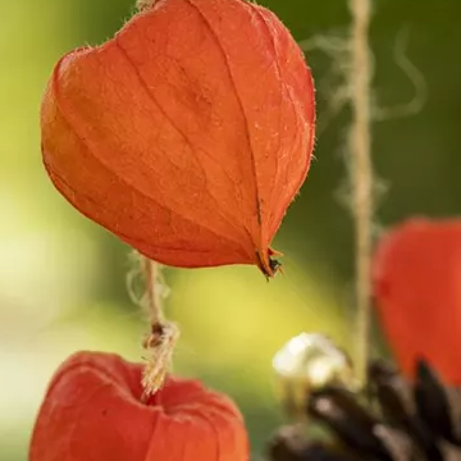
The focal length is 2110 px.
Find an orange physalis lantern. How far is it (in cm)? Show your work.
Position in the image: (185, 131)
Endpoints: (97, 220), (282, 26)
Size in the image = √((282 - 97)² + (220 - 26)²) = 268 px
Real size ≈ 4.2 cm
Distance = focal length · real size / size in the image = 2110 · 4.2 / 268 = 33.1 cm
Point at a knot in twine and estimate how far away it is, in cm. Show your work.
Position in the image: (158, 355)
Endpoints: (147, 397), (165, 320)
Size in the image = √((165 - 147)² + (397 - 320)²) = 79 px
Real size ≈ 1.3 cm
Distance = focal length · real size / size in the image = 2110 · 1.3 / 79 = 34.7 cm
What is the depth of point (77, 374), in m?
0.35
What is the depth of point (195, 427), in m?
0.35
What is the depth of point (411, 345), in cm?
45.3
